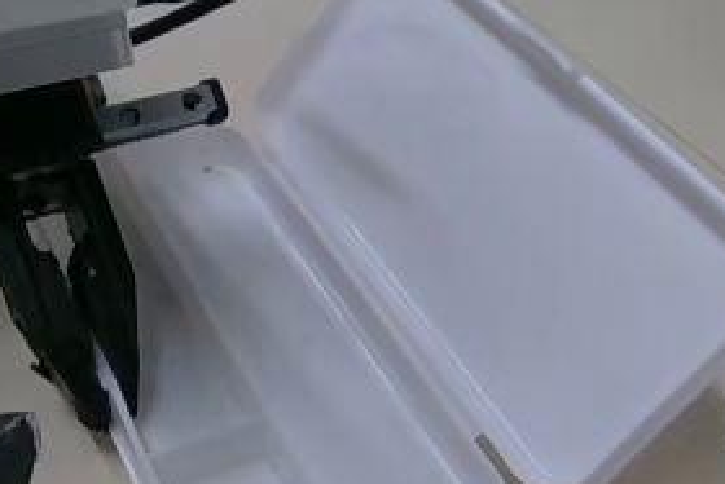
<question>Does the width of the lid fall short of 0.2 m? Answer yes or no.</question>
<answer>yes</answer>
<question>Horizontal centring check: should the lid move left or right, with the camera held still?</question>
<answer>left</answer>
